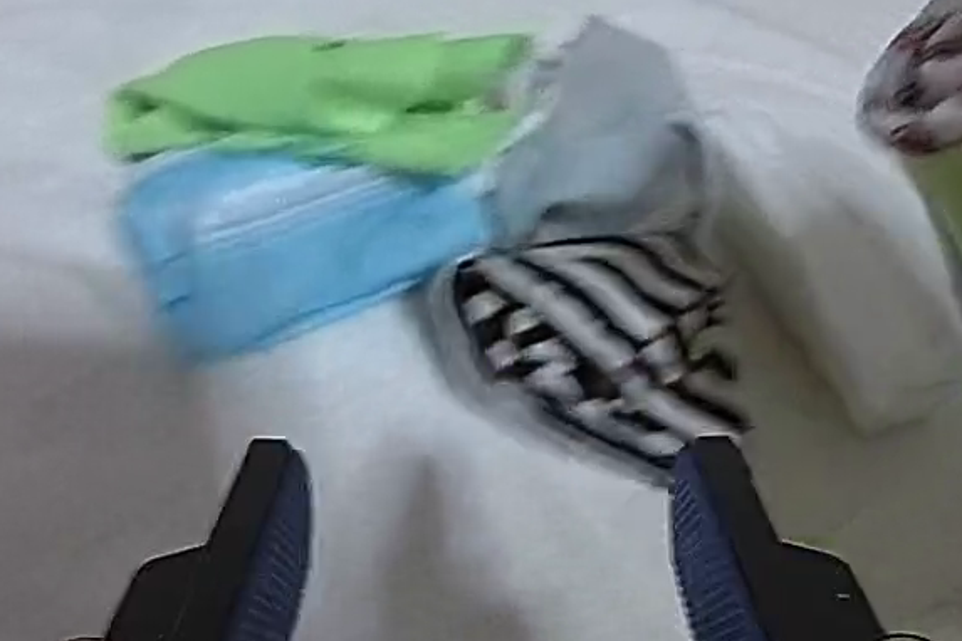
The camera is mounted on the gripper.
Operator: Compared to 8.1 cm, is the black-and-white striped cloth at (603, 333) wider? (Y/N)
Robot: N
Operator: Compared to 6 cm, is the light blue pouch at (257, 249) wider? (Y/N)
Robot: N
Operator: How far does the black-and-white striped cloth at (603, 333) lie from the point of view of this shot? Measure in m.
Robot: About 0.214 m.
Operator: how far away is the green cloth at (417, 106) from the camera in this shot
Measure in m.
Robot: 0.228 m, roughly.
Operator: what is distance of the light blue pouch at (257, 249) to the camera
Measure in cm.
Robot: Maybe 20.7 cm.
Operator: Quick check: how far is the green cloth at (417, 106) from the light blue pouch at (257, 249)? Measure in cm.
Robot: They're about 4.9 cm apart.
